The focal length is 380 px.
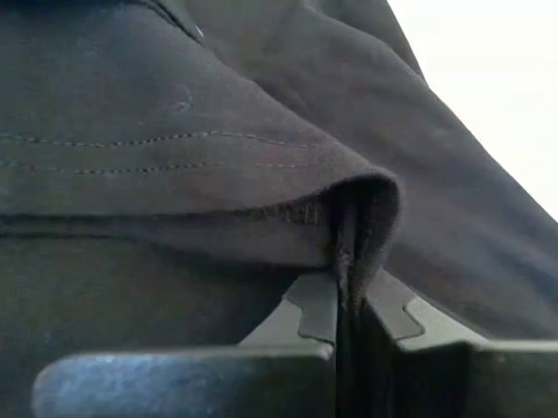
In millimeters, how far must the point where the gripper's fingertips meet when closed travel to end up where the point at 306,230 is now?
20

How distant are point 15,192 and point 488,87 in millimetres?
264

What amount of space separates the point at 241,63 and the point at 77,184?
0.091 m

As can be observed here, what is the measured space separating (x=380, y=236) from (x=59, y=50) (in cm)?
12.6

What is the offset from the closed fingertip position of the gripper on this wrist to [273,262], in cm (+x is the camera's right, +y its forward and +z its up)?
(-1.8, 1.6, 0.1)

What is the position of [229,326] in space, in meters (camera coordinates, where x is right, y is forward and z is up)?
(-0.016, 0.121, -0.038)

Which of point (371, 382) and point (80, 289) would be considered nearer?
point (371, 382)

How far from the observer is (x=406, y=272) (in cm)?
14.9

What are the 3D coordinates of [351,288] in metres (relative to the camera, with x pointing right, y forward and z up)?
(0.016, 0.083, -0.018)

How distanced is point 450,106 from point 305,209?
15.1cm

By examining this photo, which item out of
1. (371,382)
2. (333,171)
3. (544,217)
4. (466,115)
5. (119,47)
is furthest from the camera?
(466,115)

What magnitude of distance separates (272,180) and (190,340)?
0.181 feet

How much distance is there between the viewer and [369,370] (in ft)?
0.241

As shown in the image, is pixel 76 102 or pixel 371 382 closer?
pixel 371 382

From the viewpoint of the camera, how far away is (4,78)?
0.128m

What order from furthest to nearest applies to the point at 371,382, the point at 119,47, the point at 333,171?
the point at 119,47
the point at 333,171
the point at 371,382

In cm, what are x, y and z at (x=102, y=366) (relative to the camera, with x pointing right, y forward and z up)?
(-1.6, 3.5, -1.4)

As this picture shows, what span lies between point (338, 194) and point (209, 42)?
10.1cm

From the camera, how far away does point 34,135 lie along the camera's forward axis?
0.123m

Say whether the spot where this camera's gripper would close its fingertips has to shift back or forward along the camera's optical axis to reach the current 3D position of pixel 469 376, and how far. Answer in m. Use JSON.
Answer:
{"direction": "back", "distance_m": 0.071}

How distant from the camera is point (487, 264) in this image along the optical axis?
0.159 m

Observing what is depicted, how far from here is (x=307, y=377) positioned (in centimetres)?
3.4

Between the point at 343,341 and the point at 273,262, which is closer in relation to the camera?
the point at 343,341

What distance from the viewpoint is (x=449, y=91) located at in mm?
227

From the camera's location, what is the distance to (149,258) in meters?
0.121

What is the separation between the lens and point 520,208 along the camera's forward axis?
16.8 centimetres

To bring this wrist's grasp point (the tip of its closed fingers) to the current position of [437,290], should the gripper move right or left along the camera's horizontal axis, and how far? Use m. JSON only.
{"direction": "right", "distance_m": 0.048}
